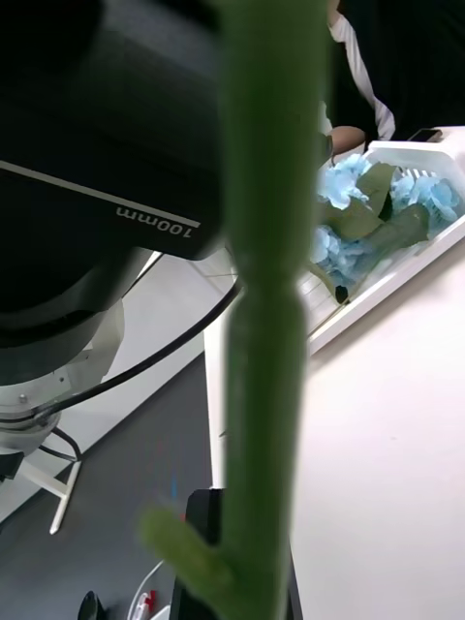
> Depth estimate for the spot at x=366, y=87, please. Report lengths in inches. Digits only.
43.2
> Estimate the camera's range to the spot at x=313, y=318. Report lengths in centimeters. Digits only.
65.3
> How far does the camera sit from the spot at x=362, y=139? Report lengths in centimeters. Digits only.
116.5
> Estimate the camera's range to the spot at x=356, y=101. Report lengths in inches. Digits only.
45.4
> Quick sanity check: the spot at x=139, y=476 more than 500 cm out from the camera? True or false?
False
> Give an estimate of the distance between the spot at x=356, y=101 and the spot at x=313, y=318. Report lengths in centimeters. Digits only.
86.0
